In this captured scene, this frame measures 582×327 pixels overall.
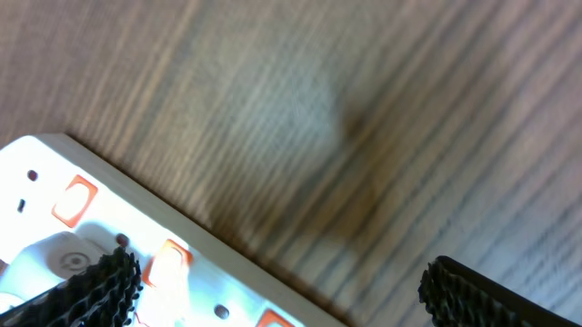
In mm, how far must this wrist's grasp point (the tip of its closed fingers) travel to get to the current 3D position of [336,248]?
46

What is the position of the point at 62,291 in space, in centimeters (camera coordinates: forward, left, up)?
(6.8, 5.2, -3.0)

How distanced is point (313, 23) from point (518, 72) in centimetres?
8.1

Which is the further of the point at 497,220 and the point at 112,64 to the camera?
the point at 112,64

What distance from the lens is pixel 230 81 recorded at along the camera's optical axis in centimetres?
13.5

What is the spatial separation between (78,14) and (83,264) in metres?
0.124

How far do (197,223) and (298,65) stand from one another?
9.1 centimetres

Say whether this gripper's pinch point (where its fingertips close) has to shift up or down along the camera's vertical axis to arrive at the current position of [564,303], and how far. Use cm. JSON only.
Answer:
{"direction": "down", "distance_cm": 2.2}

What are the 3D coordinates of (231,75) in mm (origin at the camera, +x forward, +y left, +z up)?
(135, 26, 40)

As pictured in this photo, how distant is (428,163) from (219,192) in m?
0.095

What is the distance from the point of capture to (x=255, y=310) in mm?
124

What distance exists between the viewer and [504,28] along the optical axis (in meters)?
0.109

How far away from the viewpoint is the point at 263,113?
5.27 inches

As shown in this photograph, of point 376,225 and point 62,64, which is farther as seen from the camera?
point 62,64

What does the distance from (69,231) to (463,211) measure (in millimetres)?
172

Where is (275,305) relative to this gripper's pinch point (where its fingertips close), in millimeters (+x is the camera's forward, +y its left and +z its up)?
(30, 5, -26)

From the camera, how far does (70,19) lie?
0.492 ft

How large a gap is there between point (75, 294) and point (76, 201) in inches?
3.29

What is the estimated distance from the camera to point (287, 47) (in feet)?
0.419

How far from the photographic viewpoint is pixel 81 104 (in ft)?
0.509

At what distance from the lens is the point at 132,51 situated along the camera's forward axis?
0.474ft

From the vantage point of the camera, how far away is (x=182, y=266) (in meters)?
0.128

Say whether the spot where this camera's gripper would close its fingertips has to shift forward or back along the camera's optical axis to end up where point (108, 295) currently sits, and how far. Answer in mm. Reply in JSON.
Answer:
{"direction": "back", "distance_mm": 17}

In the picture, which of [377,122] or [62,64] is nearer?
[377,122]

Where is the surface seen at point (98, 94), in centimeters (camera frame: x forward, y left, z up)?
(15.2, 9.9, 3.5)
